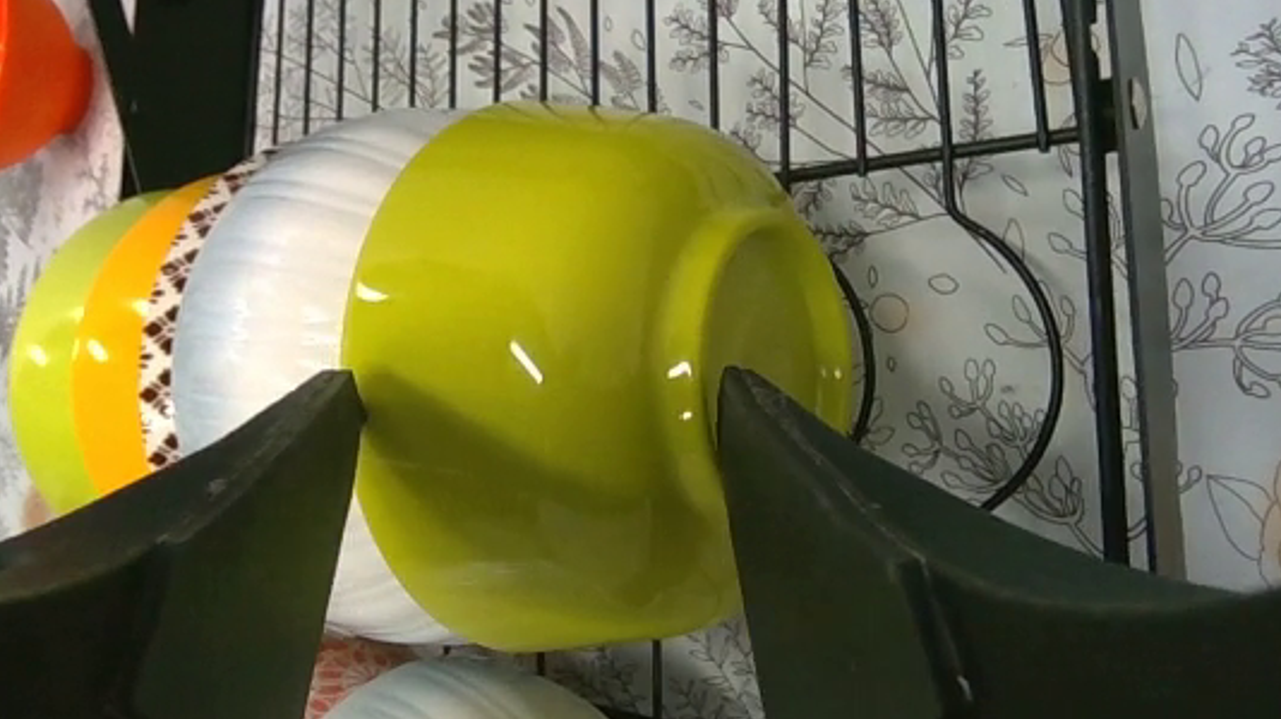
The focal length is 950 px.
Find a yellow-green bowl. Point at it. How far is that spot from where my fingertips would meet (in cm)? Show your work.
Where the fingertips would meet: at (536, 391), depth ≈ 14.9 cm
Yellow-green bowl: at (569, 264), depth ≈ 13.6 cm
Forward = object depth − fingertip depth = 13.6 − 14.9 = -1.3 cm
Right of the fingertips ≈ 0.5 cm
Down from the fingertips ≈ -2.0 cm
Total distance = √(forward² + right² + down²) = √((-1.3)² + 0.5² + (-2.0)²) = 2.4 cm
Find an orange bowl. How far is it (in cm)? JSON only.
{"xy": [3, 85], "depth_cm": 42.8}
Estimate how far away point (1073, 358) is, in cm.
19.3
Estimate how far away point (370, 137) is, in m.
0.171
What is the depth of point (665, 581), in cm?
14.3
